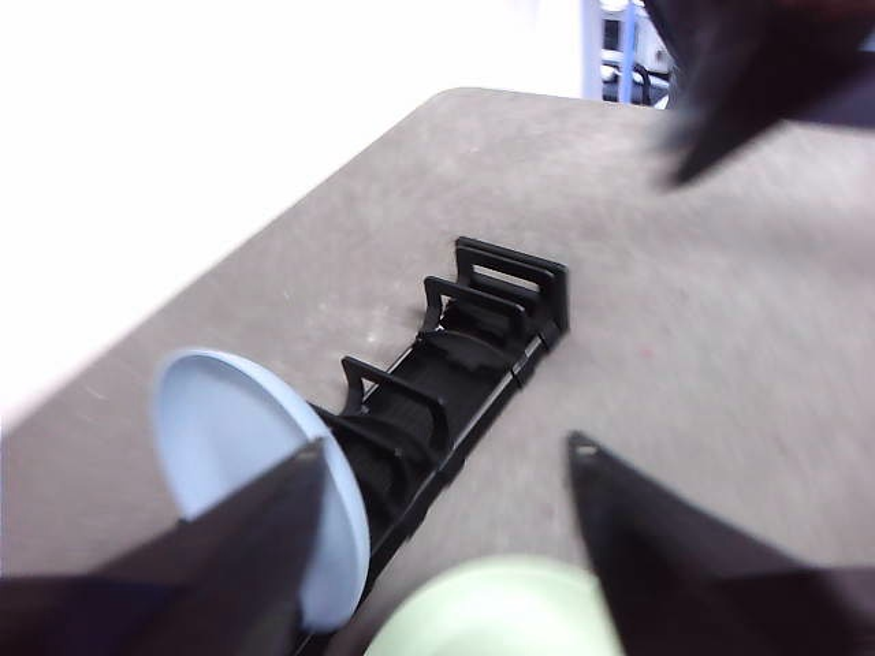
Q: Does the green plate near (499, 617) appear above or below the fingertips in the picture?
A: below
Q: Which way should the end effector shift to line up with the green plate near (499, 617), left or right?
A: right
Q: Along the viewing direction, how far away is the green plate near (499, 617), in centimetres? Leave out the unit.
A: 40.7
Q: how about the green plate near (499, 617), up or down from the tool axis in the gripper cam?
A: down
